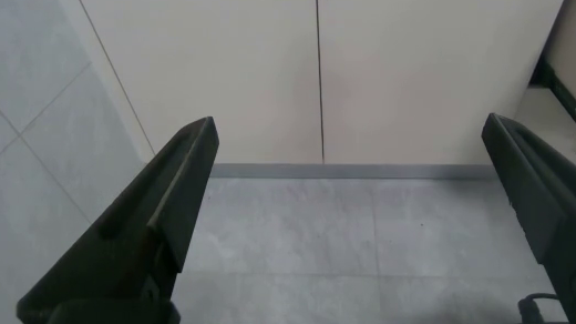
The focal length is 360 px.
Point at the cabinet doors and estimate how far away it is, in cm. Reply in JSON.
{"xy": [415, 39], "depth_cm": 65.7}
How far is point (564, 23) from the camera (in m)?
0.64
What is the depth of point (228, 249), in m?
0.87
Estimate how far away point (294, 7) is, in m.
0.61
